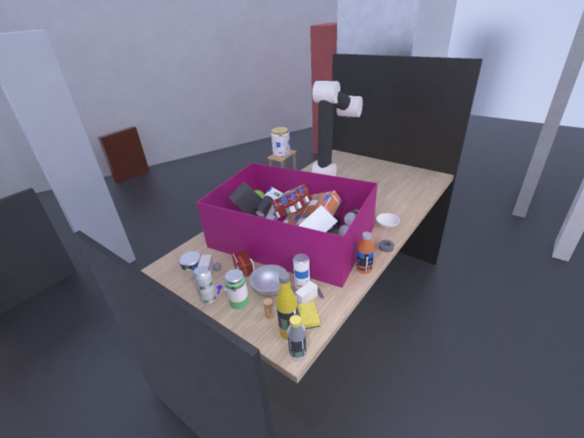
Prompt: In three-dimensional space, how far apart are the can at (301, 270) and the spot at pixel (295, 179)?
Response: 1.8 ft

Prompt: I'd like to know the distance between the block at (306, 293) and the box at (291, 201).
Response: 1.1 ft

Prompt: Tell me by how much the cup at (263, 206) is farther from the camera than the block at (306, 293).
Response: 0.8 ft

